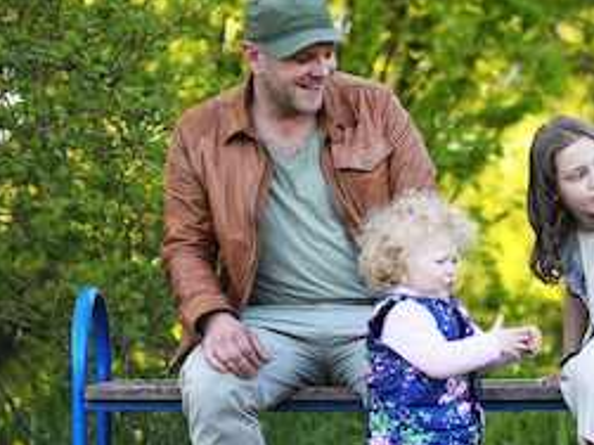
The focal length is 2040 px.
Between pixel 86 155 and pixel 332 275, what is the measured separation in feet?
3.16

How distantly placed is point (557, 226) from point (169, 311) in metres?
1.44

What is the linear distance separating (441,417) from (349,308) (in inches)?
26.6

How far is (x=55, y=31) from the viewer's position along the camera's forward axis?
5.92m

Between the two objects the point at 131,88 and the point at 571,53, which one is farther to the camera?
the point at 571,53

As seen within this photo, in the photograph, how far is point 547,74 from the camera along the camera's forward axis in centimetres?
809

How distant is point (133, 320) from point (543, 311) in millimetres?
3179

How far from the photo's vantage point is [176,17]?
601cm

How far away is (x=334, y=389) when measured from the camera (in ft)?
17.1

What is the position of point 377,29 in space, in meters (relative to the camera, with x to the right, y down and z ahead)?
(0.32, -0.76, 8.03)

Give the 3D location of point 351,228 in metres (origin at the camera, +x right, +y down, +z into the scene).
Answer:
(0.14, 0.02, 5.29)

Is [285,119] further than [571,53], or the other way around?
[571,53]

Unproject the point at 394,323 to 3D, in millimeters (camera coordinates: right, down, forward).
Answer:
(224, 233, 4711)

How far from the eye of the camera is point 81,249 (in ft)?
20.0

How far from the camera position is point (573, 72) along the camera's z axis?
869 cm

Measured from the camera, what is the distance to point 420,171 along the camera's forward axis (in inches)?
210

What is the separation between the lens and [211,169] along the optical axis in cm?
531

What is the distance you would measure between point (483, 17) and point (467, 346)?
368 cm

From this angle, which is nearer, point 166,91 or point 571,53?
point 166,91

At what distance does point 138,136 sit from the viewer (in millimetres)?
5797

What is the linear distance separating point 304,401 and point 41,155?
111 cm
